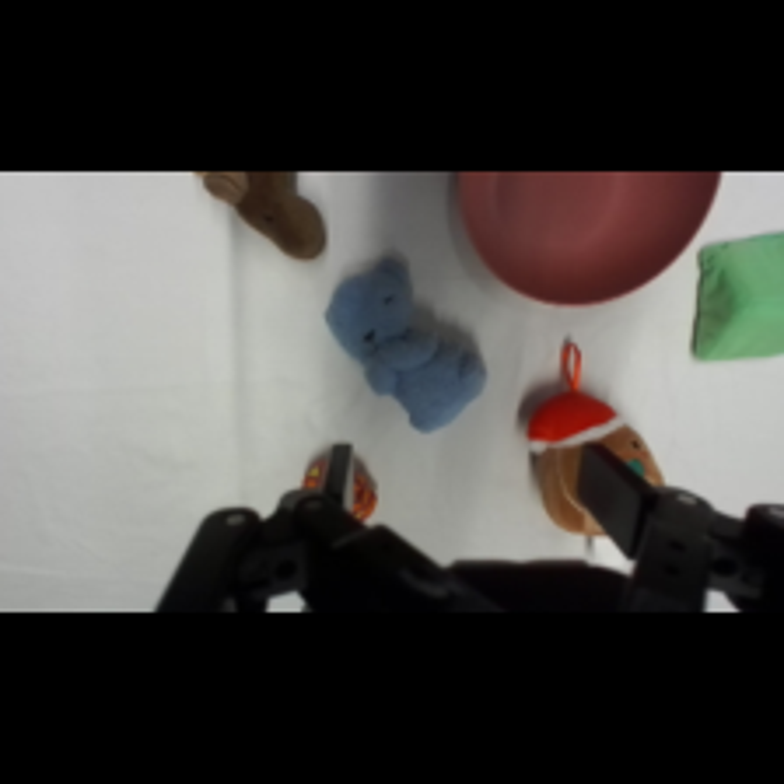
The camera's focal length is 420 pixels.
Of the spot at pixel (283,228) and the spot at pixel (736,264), the spot at pixel (736,264) is lower.
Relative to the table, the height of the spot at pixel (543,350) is 0 in.
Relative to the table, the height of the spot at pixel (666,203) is 1 in.
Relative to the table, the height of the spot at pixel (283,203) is 2 in.
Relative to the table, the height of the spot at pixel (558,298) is 2 in.
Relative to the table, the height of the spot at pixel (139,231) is 0 in.
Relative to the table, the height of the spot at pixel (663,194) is 1 in.
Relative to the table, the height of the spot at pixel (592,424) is 2 in.
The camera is 15 in above the table.
